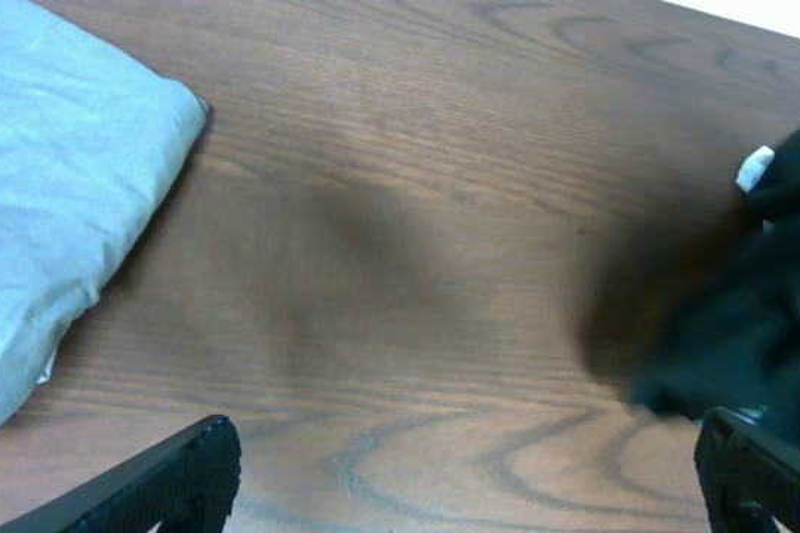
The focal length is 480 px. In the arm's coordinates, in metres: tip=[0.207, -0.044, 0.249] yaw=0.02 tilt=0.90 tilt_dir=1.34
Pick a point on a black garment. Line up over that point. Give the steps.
Black garment: pixel (796, 342)
Going straight down, the gripper lands at: (339, 462)
Offset right in the image: about 0.256 m
Offset up in the image: about 0.069 m
Image right, in the arm's axes = (cos(yaw), sin(yaw)) = (cos(0.02), sin(0.02)) = (1.000, 0.020)
Image up, in the arm's axes = (-sin(yaw), cos(yaw)) = (-0.020, 1.000)
Move = offset right * image right + offset up * image up = 0.256 * (1.000, 0.020) + 0.069 * (-0.020, 1.000) = (0.255, 0.074) m
New position = tip + move = (0.207, -0.044) + (0.255, 0.074) = (0.462, 0.030) m
Distance to move = sqrt(0.255^2 + 0.074^2) = 0.266 m
Lined up before the move (within 0.02 m)? 0.266 >= 0.02, so no
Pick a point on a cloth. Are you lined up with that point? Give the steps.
Cloth: pixel (91, 125)
Going straight down, the gripper lands at: (339, 462)
Offset right in the image: about -0.178 m
Offset up in the image: about 0.193 m
Image right, in the arm's axes = (cos(yaw), sin(yaw)) = (cos(0.02), sin(0.02)) = (1.000, 0.020)
Image up, in the arm's axes = (-sin(yaw), cos(yaw)) = (-0.020, 1.000)
Move = offset right * image right + offset up * image up = -0.178 * (1.000, 0.020) + 0.193 * (-0.020, 1.000) = (-0.182, 0.189) m
New position = tip + move = (0.207, -0.044) + (-0.182, 0.189) = (0.025, 0.145) m
Distance to move = sqrt((-0.182)^2 + 0.189^2) = 0.262 m
Lined up (within 0.02 m)? 0.262 >= 0.02, so no
